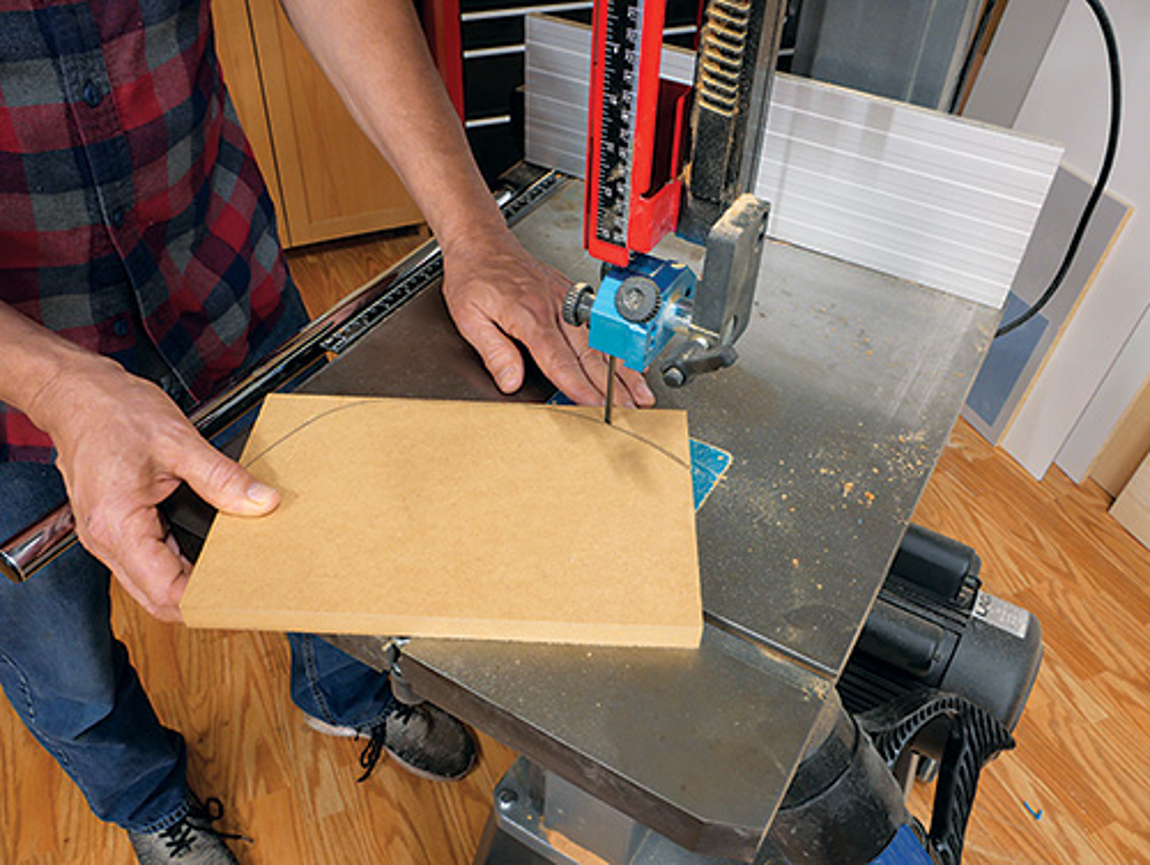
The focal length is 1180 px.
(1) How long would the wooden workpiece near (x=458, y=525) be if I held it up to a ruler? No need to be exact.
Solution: Around 0.30 m.
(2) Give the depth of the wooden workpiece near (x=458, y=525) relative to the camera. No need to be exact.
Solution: Around 0.74 m.
